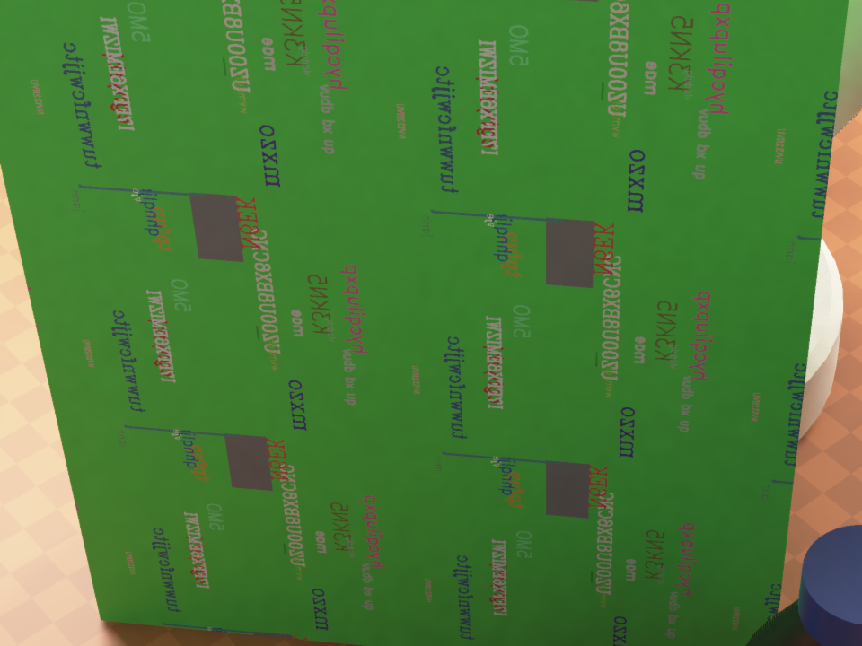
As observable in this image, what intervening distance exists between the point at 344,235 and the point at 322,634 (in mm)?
169

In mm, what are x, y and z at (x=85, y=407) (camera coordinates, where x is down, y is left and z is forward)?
(24, 97, 653)

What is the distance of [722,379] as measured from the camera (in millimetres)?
608

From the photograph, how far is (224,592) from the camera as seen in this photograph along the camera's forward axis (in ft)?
2.311

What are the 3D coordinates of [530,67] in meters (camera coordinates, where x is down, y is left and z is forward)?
(-0.060, -0.023, 0.544)

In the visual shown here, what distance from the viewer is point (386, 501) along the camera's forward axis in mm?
663

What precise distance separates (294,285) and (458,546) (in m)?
0.109

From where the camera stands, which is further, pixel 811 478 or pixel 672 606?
pixel 811 478

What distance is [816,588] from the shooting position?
1.773ft

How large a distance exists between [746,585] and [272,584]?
14.2 centimetres

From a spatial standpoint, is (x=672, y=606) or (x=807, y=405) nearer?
(x=672, y=606)

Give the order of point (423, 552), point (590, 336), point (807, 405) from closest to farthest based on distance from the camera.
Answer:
1. point (590, 336)
2. point (423, 552)
3. point (807, 405)

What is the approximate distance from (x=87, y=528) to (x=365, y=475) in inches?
3.64

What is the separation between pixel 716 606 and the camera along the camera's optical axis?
67.5 cm

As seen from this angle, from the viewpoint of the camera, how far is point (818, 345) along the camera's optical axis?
0.750m

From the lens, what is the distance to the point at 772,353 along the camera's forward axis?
599 mm

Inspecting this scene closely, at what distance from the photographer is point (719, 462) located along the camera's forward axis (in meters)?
0.631

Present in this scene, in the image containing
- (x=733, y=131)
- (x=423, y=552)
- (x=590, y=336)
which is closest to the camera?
(x=733, y=131)

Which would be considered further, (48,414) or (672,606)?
(48,414)

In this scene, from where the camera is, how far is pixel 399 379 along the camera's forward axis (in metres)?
0.626

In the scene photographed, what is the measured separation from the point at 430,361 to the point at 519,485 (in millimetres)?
53

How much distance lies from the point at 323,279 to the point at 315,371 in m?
0.035

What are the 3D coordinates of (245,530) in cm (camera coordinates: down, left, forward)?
(6.1, 5.4, 68.2)
